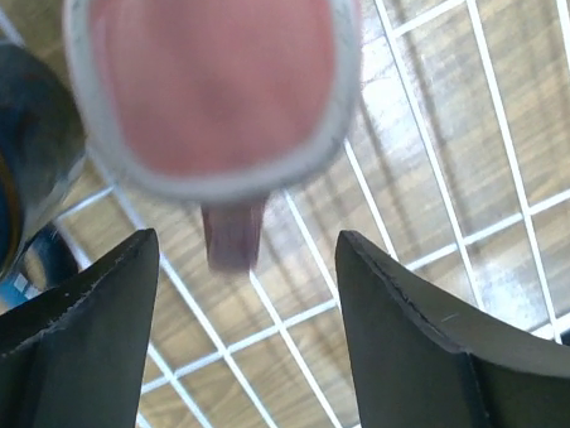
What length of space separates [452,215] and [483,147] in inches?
1.23

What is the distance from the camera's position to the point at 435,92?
209mm

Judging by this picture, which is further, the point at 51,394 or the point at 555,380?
the point at 51,394

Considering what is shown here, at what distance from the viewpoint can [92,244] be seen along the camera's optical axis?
0.206 meters

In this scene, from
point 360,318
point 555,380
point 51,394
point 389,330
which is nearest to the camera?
point 555,380

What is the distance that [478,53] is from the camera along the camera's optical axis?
20.8 cm

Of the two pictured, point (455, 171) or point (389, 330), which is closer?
point (389, 330)

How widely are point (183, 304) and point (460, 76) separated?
15.1 centimetres

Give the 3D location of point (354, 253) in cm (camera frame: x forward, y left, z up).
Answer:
(12.9, -1.8, -1.1)

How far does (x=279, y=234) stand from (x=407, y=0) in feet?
0.343

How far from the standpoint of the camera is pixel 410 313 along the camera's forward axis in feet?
0.298

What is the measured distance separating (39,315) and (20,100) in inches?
3.24

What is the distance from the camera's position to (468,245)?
226mm

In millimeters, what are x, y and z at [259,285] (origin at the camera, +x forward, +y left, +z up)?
(216, 12, -33)

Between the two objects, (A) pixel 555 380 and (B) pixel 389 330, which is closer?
(A) pixel 555 380

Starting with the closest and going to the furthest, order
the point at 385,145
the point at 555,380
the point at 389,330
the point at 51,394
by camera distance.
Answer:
the point at 555,380 < the point at 51,394 < the point at 389,330 < the point at 385,145

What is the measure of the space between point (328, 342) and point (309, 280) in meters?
0.032

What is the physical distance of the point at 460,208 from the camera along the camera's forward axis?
8.70 inches

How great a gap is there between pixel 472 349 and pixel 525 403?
1.7cm

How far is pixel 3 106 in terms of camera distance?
0.422 ft

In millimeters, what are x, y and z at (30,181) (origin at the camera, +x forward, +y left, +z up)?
(131, 70, 9)

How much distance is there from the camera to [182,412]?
0.226m

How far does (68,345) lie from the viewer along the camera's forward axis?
0.079 metres
